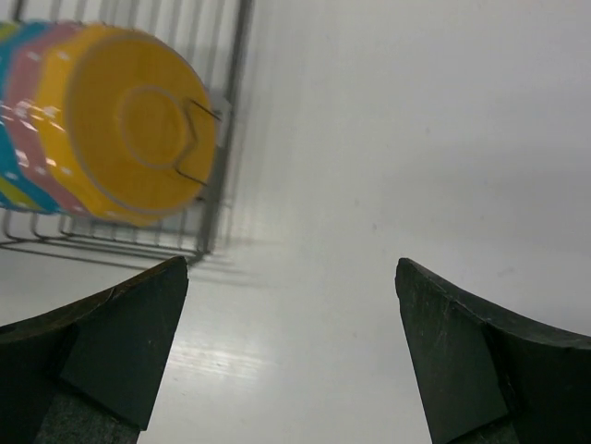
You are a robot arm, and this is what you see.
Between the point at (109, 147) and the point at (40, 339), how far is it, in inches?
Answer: My estimate is 11.3 inches.
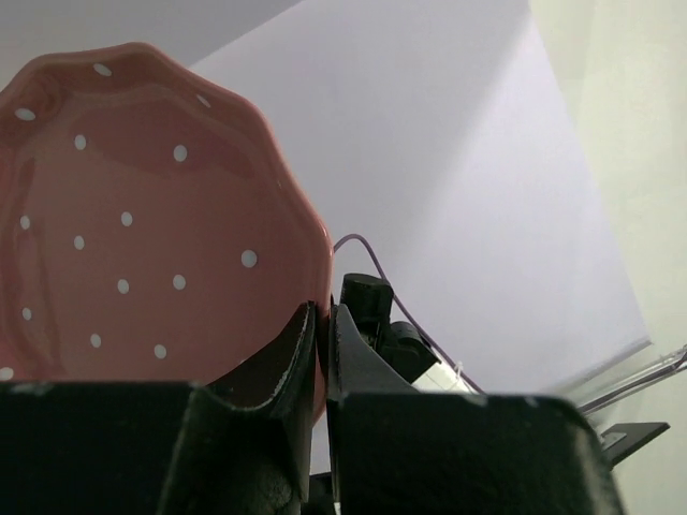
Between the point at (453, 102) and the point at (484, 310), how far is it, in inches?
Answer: My estimate is 17.7 inches.
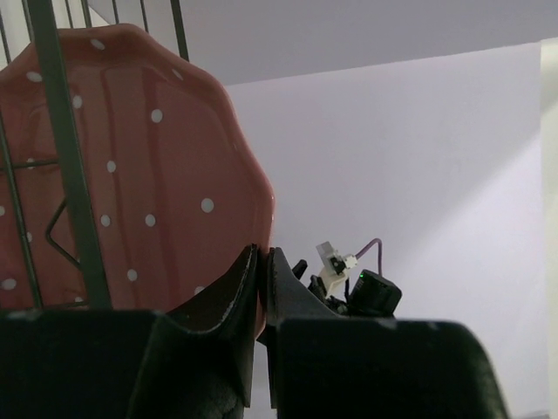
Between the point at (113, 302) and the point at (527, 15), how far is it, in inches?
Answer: My estimate is 42.2 inches.
